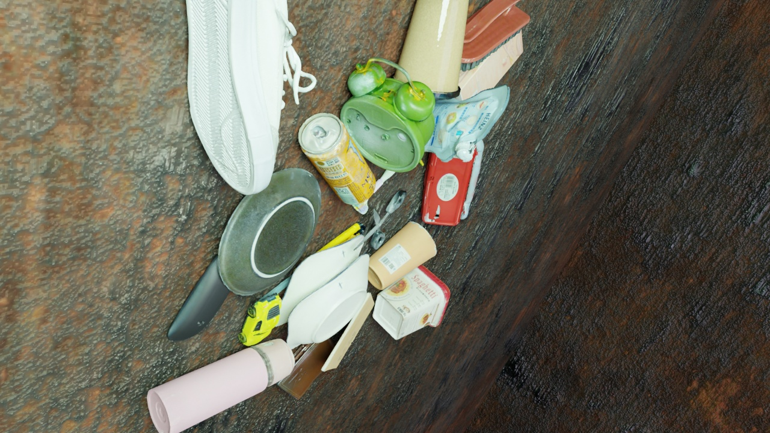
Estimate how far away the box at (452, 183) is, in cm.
98.7
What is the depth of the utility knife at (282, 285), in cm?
83.5
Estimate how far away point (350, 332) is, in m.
0.996
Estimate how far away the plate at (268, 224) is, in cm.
69.6
